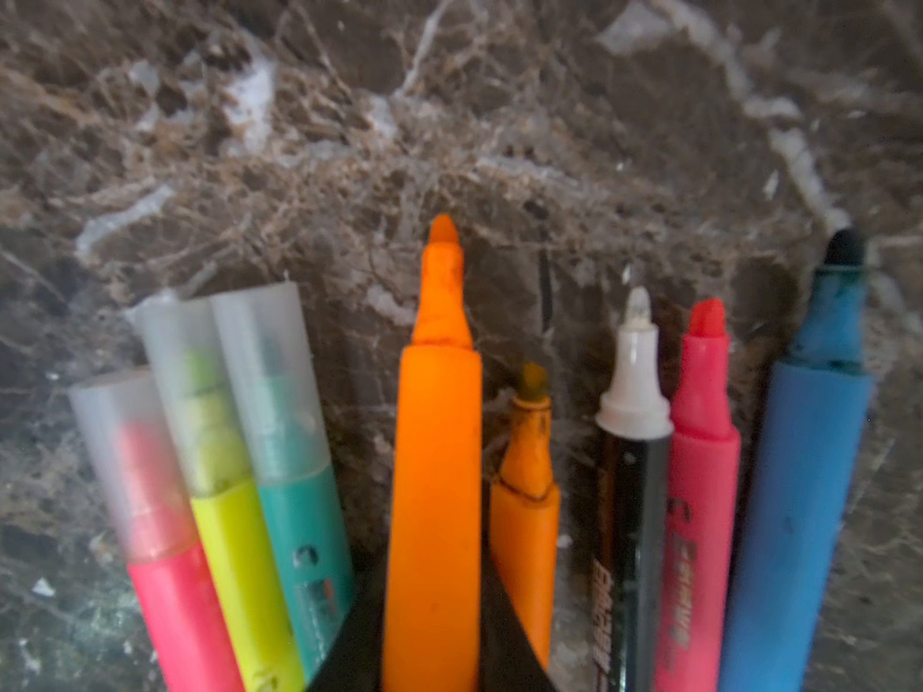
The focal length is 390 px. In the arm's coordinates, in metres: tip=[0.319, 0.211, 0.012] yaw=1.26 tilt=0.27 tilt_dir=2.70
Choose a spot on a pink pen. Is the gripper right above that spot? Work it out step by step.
Pink pen: pixel (177, 598)
Where the gripper would land: (430, 557)
Offset right in the picture ~ -0.054 m
Offset up in the picture ~ 0.004 m
Picture right, in the arm's axes = (cos(yaw), sin(yaw)) = (cos(1.26), sin(1.26)) = (0.306, 0.952)
Picture up, in the arm's axes = (-sin(yaw), cos(yaw)) = (-0.952, 0.306)
Move = offset right * picture right + offset up * picture up = -0.054 * (0.306, 0.952) + 0.004 * (-0.952, 0.306) = (-0.020, -0.050) m
Target = tip + move = (0.319, 0.211) + (-0.020, -0.050) = (0.299, 0.161) m
Distance to move = sqrt((-0.020)**2 + (-0.050)**2) = 0.054 m
Lined up (within 0.02 m)? 0.054 >= 0.02, so no
